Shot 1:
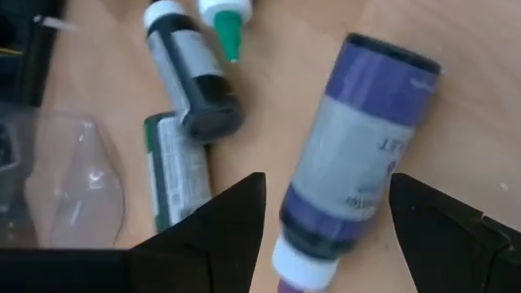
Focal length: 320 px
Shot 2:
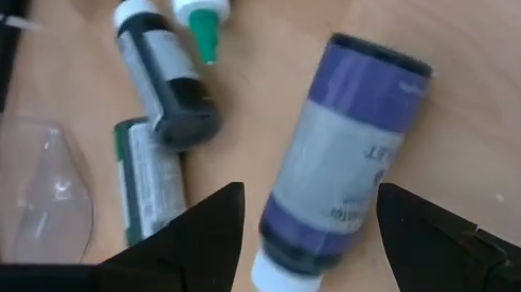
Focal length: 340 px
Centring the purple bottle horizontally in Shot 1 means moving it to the left.
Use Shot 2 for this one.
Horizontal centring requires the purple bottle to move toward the left.
